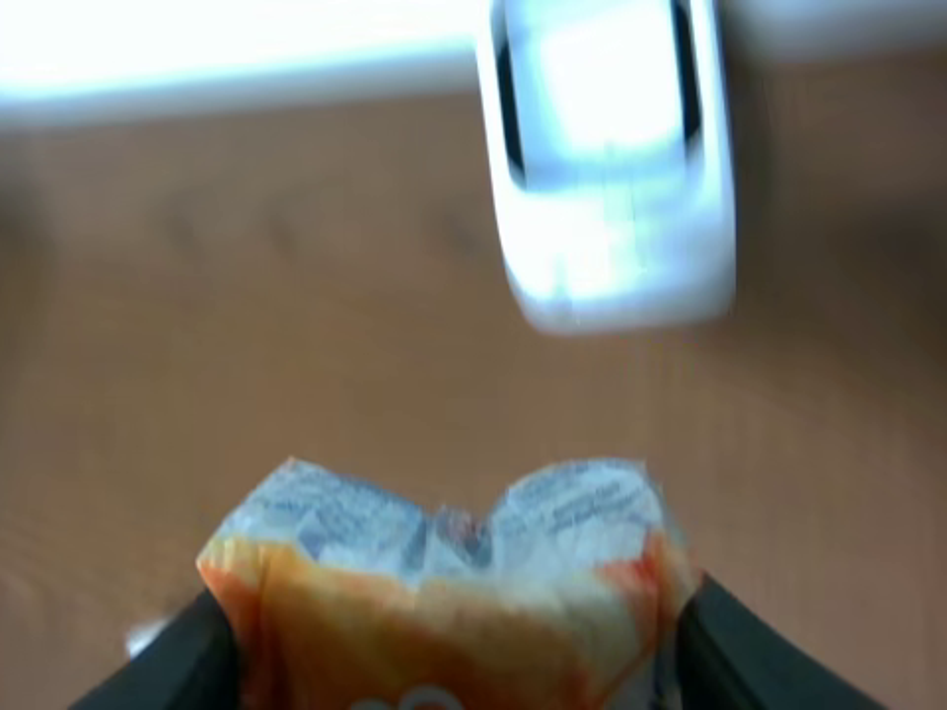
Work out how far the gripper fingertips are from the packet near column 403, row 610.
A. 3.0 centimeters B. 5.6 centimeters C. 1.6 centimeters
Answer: A. 3.0 centimeters
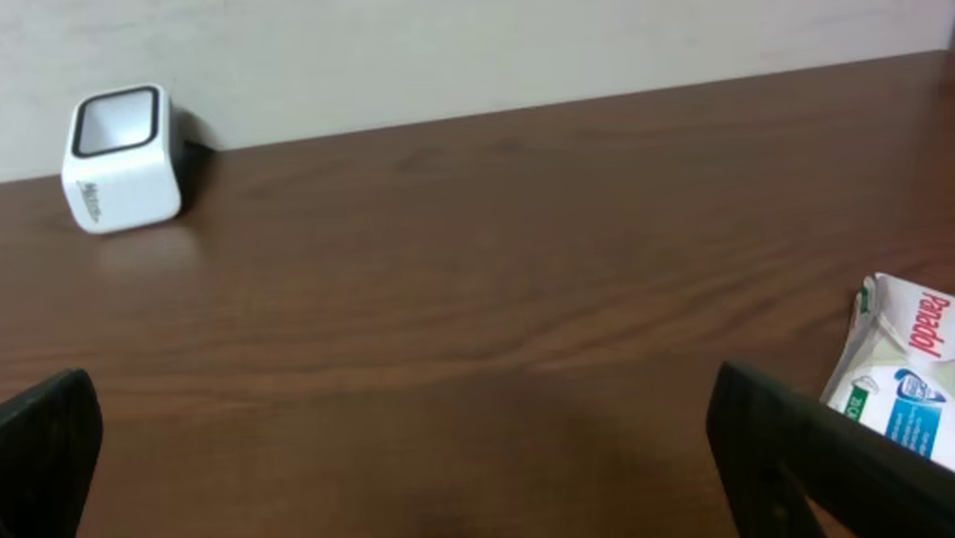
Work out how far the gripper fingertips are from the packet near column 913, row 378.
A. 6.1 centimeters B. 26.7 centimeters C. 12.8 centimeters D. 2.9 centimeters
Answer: B. 26.7 centimeters
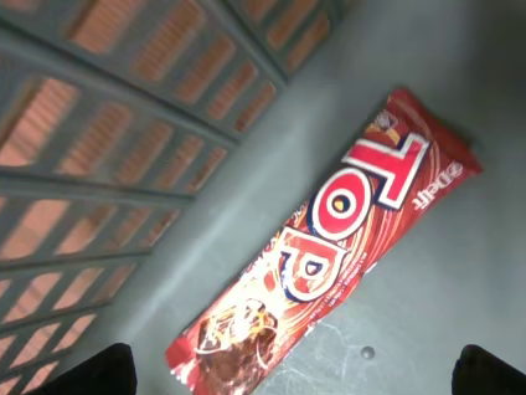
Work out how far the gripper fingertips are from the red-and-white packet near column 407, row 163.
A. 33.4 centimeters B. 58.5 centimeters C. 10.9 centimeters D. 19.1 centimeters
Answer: C. 10.9 centimeters
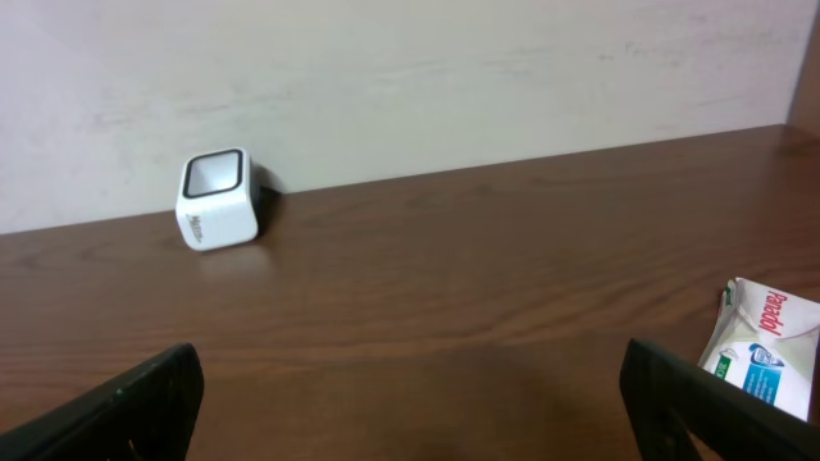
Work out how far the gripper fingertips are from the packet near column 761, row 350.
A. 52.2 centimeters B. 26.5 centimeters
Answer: B. 26.5 centimeters
